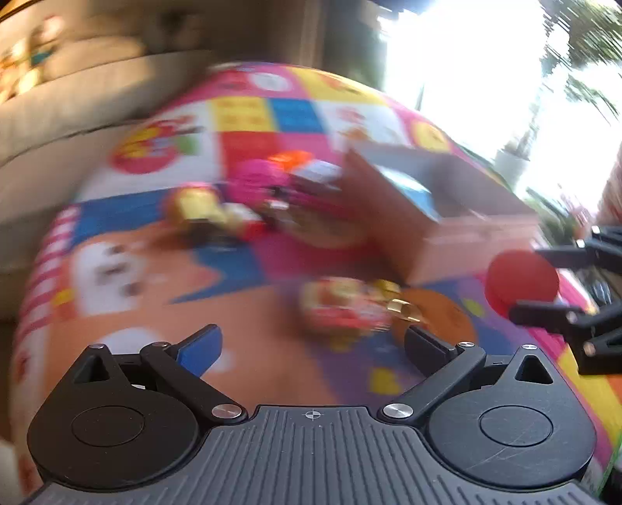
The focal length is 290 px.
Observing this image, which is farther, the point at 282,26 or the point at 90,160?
the point at 282,26

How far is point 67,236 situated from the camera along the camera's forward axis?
0.23 meters

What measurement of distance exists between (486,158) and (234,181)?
2.30m

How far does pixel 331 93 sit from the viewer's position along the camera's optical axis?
0.53 meters

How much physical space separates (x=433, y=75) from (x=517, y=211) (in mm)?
2781

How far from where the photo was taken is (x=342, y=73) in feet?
3.44

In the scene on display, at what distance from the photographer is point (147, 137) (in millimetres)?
346

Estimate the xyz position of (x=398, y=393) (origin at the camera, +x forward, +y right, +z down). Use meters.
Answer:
(0.166, 0.056, 0.088)

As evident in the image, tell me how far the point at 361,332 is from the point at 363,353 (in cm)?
1.5

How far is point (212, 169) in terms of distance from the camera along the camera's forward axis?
14.09 inches

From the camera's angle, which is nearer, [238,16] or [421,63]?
[238,16]

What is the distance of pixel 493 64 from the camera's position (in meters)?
1.63

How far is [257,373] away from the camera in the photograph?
16.8cm

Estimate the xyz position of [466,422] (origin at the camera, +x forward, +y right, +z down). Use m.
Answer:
(0.053, 0.036, 0.039)

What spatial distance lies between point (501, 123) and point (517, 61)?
1.868 feet

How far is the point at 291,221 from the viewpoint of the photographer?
30.7 cm

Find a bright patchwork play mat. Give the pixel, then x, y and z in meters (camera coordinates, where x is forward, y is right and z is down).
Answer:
(249, 117), at (0.420, -0.100, -0.224)

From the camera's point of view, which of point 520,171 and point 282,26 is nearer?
point 282,26
